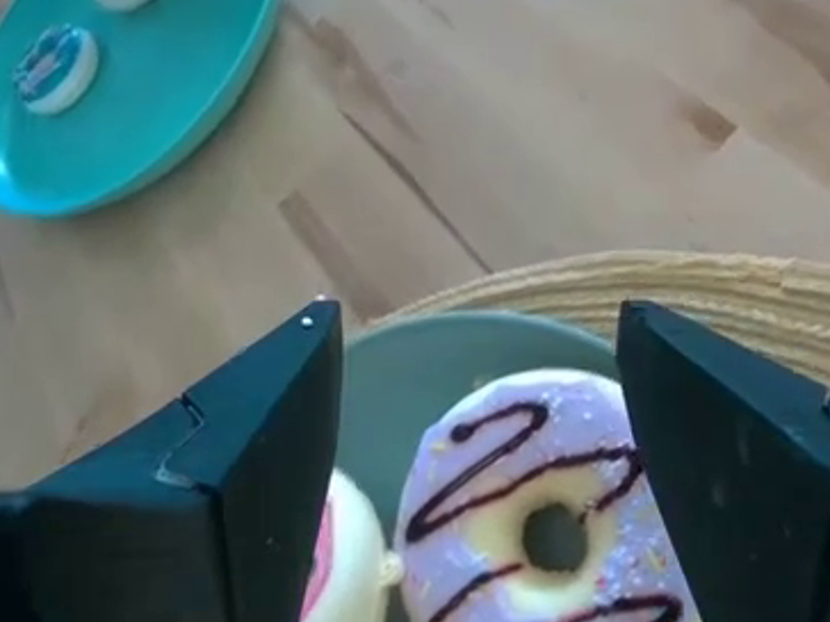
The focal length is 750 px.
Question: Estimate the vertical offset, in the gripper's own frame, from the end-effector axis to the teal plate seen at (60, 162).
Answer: Down by 4.8 cm.

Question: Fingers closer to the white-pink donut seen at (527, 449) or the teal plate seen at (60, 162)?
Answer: The white-pink donut.

